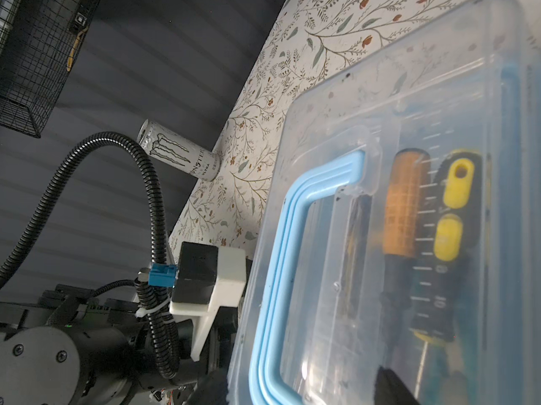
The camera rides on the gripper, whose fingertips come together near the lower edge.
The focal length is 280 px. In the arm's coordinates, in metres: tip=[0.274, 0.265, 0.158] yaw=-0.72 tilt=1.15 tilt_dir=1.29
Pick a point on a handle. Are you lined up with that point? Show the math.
Handle: pixel (278, 292)
Spot straight below the gripper: (452, 385)
Error right in the picture ≈ -0.054 m
Error up in the picture ≈ 0.047 m
Picture right, in the arm's axes = (cos(yaw), sin(yaw)) = (cos(-0.72), sin(-0.72)) = (0.752, -0.659)
Picture up, in the arm's axes = (-sin(yaw), cos(yaw)) = (0.659, 0.752)
Move = error right × picture right + error up × picture up = -0.054 × (0.752, -0.659) + 0.047 × (0.659, 0.752) = (-0.010, 0.071) m
Goal = tip + move = (0.274, 0.265) + (-0.010, 0.071) = (0.264, 0.336) m
Distance to move = √((-0.010)² + 0.071²) = 0.072 m
Lined up (within 0.02 m)? 0.072 ≥ 0.02, so no
